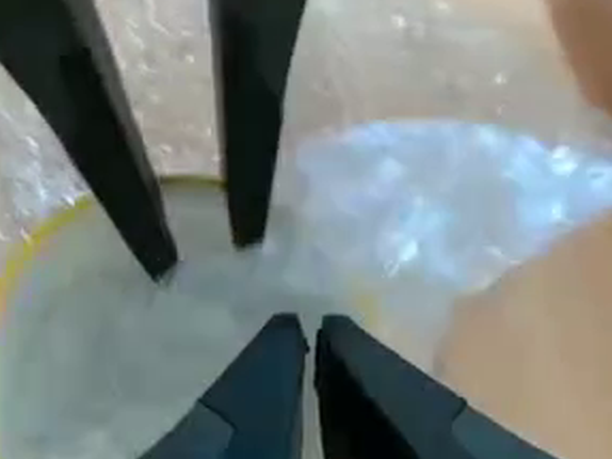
Prompt: I need to know: is the surface at (263, 41) over 20 centimeters from the camera?
Response: no

Prompt: I wonder if the surface at (56, 304) is further away from the camera than the surface at (131, 18).
Response: no

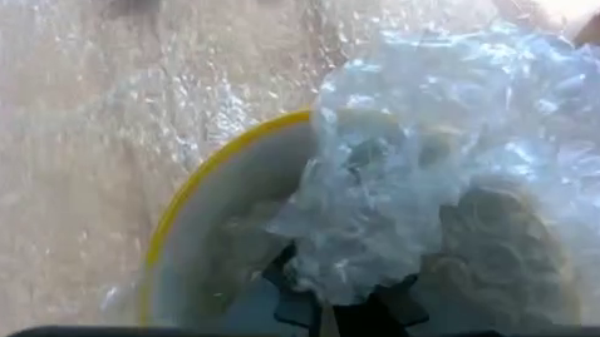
Prompt: I need to know: is the surface at (227, 49) over 8 centimeters from the camera?
Response: yes

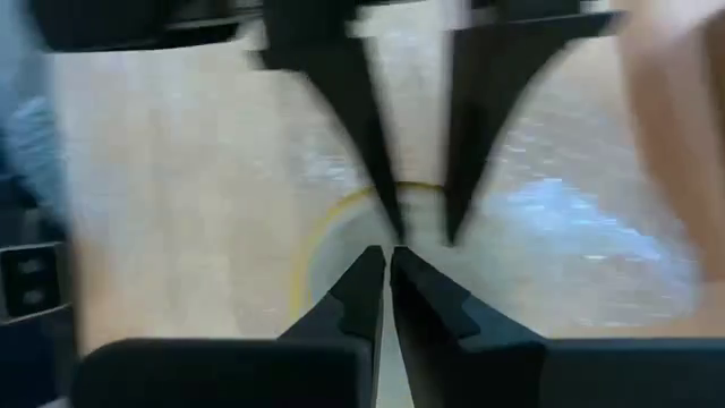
Prompt: I need to know: is the surface at (566, 115) over 50 centimeters from the camera?
Response: no

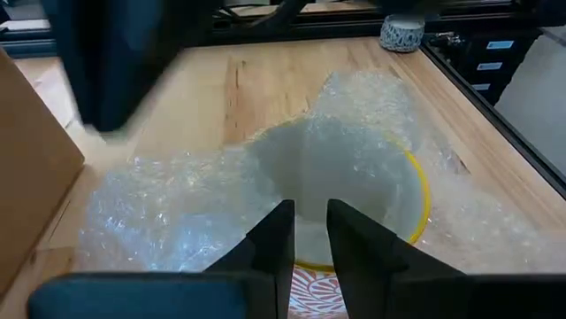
Prompt: I need to know: is the surface at (474, 246) over 50 centimeters from the camera?
Response: no

